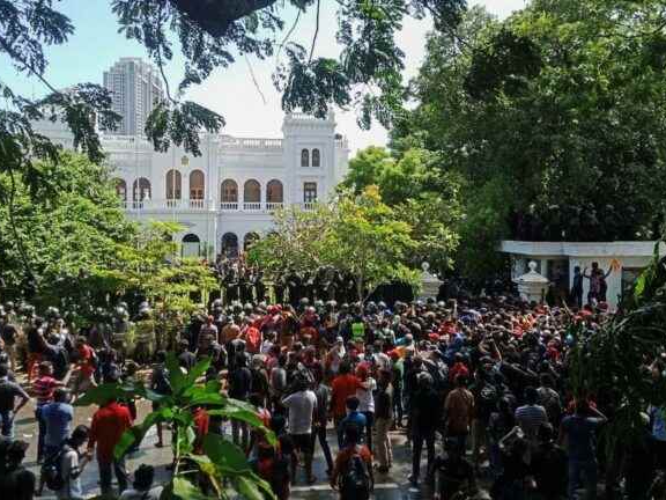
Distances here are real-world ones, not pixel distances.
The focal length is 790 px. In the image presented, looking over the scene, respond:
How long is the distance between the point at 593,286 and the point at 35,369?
49.8 feet

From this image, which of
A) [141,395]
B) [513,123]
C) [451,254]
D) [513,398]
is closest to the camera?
[141,395]

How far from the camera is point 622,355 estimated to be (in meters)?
3.58

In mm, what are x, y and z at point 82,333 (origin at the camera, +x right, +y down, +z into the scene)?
(-3619, 1212, 11360)

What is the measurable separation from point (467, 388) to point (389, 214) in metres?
14.9

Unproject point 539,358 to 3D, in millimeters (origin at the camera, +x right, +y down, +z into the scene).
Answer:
(2579, 1351, 9922)

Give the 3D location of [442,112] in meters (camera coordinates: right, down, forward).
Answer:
(3.22, -4.04, 23.34)

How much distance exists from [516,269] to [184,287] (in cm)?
1438

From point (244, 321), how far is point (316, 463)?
495cm

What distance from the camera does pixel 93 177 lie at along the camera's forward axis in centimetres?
2487

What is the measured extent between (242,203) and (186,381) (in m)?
45.5

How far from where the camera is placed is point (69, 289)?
15.9ft

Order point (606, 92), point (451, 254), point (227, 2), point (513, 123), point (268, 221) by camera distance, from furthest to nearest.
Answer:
point (268, 221), point (451, 254), point (513, 123), point (606, 92), point (227, 2)

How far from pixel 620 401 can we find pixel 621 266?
20682 mm

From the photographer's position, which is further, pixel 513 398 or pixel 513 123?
pixel 513 123

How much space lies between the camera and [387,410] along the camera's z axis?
8.65 m

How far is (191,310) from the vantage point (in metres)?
15.3

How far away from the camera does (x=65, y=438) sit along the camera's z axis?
7429 mm

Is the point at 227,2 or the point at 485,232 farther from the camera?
the point at 485,232

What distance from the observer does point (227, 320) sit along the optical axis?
545 inches

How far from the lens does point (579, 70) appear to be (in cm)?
1113

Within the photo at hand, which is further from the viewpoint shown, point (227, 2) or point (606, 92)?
point (606, 92)

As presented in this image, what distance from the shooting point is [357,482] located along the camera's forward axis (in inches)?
245
